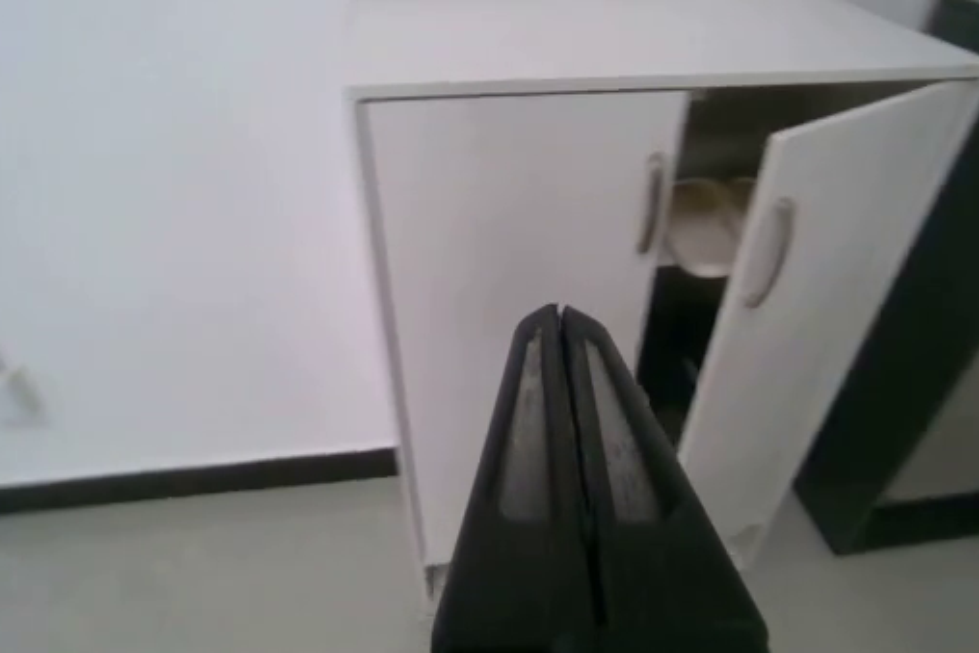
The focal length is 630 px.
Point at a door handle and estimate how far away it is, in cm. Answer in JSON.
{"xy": [769, 257], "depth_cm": 49.3}
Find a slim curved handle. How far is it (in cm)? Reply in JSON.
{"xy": [658, 156], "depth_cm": 49.4}
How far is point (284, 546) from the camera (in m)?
1.003
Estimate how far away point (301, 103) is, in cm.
69.5
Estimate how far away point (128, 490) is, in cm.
103.1
